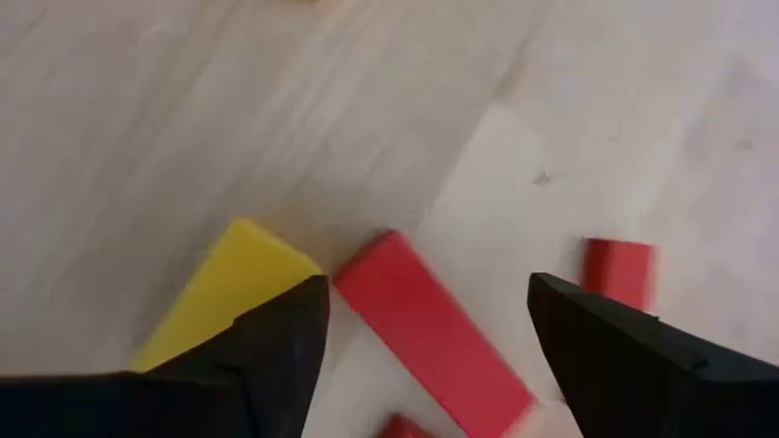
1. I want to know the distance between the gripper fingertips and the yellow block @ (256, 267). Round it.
approx 5 centimetres
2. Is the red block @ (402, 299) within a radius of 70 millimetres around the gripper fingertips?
yes
